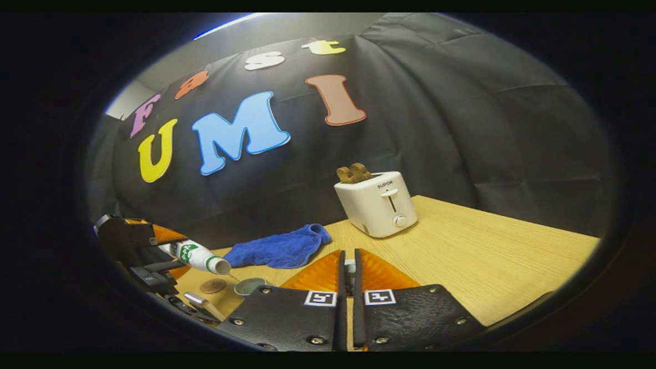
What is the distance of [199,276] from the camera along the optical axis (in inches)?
16.46

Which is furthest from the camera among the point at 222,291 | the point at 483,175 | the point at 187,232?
the point at 187,232

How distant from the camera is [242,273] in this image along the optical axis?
388mm

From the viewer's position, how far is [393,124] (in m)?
0.550

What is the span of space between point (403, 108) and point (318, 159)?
34.2 cm

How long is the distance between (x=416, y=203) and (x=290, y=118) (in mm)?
482

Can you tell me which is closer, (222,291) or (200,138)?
(222,291)

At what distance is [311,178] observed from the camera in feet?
1.912

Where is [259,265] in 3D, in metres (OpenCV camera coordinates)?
(-0.189, 0.242, 0.423)

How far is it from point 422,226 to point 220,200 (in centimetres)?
65.7

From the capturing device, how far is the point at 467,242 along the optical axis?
210 mm

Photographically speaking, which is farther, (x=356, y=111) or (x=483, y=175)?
(x=356, y=111)

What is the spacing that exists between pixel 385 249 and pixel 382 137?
413mm

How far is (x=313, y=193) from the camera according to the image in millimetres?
593

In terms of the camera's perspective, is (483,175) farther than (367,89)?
No

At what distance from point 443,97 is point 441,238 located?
1.484ft

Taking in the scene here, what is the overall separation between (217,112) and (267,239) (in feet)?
1.889

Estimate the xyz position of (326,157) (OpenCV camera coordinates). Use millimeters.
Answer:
(-5, -100, 572)

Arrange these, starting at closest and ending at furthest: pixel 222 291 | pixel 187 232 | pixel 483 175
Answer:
pixel 222 291, pixel 483 175, pixel 187 232

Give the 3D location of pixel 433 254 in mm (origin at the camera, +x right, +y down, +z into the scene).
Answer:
(162, 118, 225)

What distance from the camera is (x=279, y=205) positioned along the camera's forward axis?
0.599 meters

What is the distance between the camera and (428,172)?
523 mm

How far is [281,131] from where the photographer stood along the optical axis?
1.801 feet
